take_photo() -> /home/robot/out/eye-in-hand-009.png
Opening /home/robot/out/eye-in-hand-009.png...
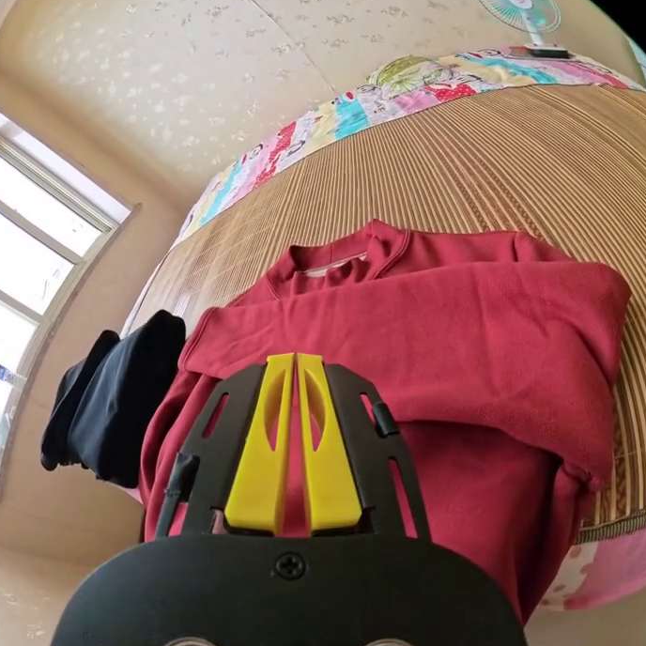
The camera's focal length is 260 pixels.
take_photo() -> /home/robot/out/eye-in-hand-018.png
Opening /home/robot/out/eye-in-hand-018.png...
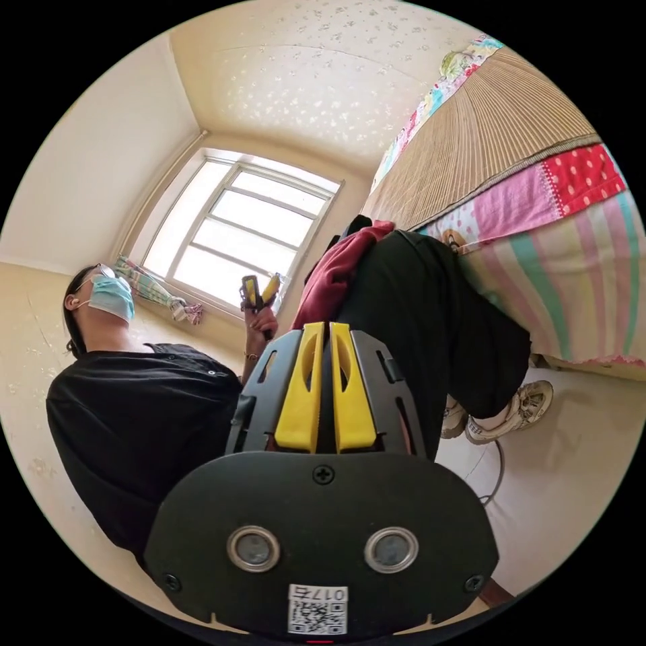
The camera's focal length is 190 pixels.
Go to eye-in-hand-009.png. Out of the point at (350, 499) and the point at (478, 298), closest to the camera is the point at (350, 499).
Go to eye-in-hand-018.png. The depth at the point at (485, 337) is 308 mm.
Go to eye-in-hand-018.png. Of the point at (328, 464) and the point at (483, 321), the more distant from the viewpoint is the point at (483, 321).
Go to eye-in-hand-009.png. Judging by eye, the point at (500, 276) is 206 mm from the camera.
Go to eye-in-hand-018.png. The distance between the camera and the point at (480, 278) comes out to 300 mm.
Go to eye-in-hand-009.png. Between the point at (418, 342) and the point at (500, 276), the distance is 99 mm.
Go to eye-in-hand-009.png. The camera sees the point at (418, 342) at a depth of 223 mm.
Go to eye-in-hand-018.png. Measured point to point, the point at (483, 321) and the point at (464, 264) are 126 mm apart.
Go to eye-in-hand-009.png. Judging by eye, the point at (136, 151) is 1536 mm from the camera.
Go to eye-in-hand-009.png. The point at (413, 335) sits 230 mm from the camera.
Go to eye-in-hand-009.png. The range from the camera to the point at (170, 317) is 520 mm.
